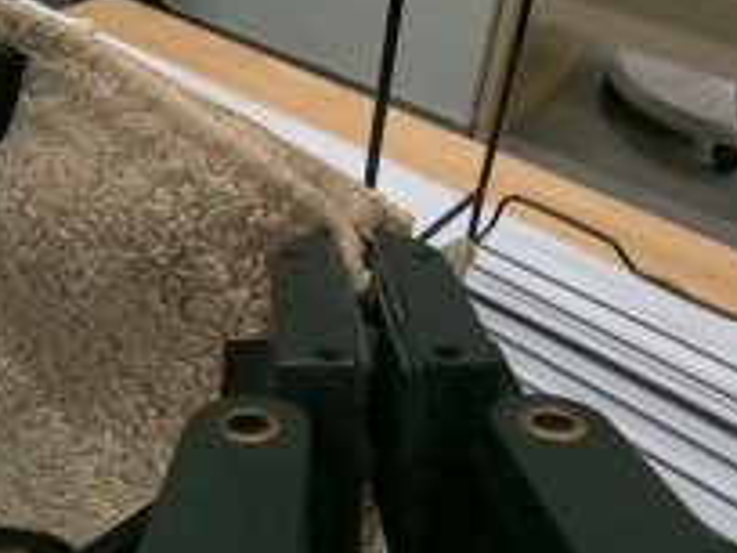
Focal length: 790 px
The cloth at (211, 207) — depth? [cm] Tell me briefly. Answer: From the viewpoint of this photo, the cloth at (211, 207) is 13.2 cm away.
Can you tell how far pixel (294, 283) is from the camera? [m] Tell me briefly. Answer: Pixel (294, 283) is at a depth of 0.095 m.
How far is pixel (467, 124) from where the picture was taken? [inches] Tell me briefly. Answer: Seen from the camera, pixel (467, 124) lies at a depth of 64.6 in.
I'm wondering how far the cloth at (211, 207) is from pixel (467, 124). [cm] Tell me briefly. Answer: The real-world distance between pixel (467, 124) and the cloth at (211, 207) is approximately 155.6 cm.
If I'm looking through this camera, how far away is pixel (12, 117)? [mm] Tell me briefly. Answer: Pixel (12, 117) appears at a camera distance of 151 mm.
